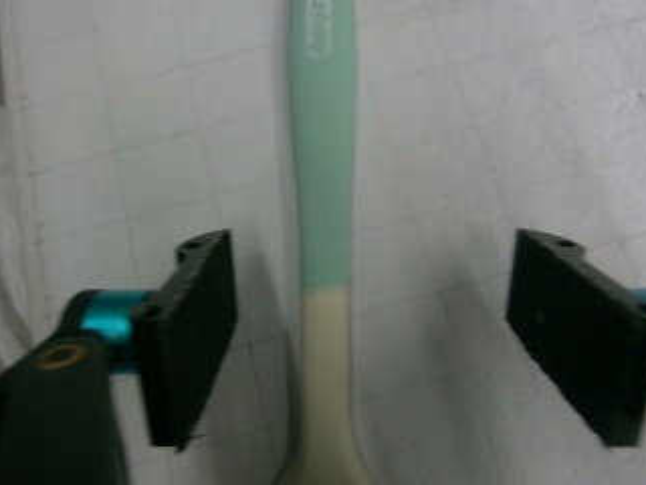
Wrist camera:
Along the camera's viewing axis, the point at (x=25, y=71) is 0.126 m out.
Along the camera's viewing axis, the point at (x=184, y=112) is 0.121 m out.
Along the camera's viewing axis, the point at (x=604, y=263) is 0.108 m out.
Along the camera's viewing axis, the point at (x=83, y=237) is 0.114 m out.
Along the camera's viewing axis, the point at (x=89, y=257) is 0.113 m out.
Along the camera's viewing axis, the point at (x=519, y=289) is 0.086 m out.
